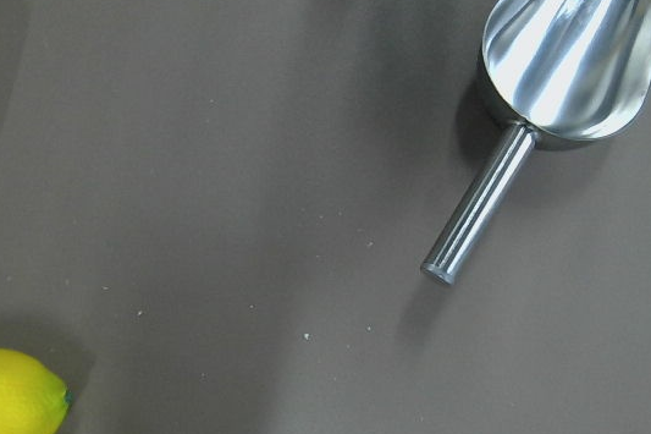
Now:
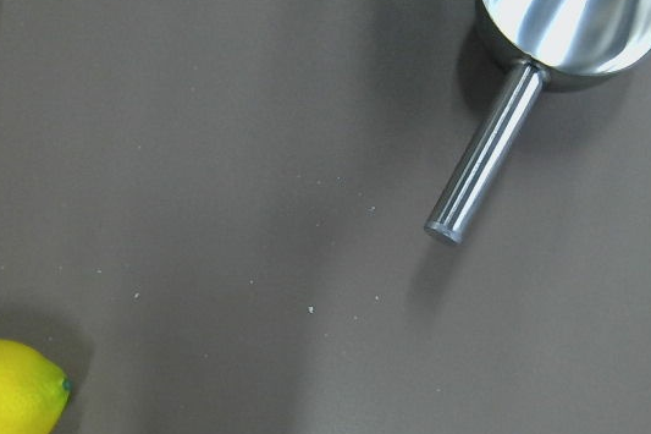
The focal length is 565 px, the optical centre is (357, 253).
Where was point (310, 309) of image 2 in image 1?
[306, 336]
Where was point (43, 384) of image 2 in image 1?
[46, 395]
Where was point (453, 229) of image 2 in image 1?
[447, 271]
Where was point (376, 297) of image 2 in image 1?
[369, 328]
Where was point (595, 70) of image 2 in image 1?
[581, 133]
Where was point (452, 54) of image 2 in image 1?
[452, 106]
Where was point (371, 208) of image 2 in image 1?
[369, 244]
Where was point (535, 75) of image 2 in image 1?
[528, 135]
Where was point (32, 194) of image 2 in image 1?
[45, 210]
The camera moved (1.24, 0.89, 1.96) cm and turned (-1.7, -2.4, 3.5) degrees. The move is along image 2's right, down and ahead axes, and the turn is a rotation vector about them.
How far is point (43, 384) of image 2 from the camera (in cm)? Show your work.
Same point in image 1: (46, 395)
Lens distortion: small
Corrected for the turn = (46, 395) rotated by (1.7, 2.4, -3.5) degrees = (87, 392)
Disparity in x = 87 − 43 = 44 px
Pixels from centre = 87 − 357 = -270 px
Depth = (focal length × move right − pixels from centre × move ahead) ÷ disparity = (565 × 1.24 − (-270) × 1.96) ÷ 44 = (700.6 − (-529.2)) ÷ 44 = 1229.8 ÷ 44 = 27.9 cm
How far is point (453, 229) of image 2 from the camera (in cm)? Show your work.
Same point in image 1: (447, 271)
Lens distortion: small
Corrected for the turn = (447, 271) rotated by (1.7, 2.4, -3.5) degrees = (472, 248)
Disparity in x = 472 − 453 = 19 px
Pixels from centre = 472 − 357 = 115 px
Depth = (focal length × move right − pixels from centre × move ahead) ÷ disparity = (565 × 1.24 − 115 × 1.96) ÷ 19 = (700.6 − 225.4) ÷ 19 = 475.2 ÷ 19 = 25.0 cm
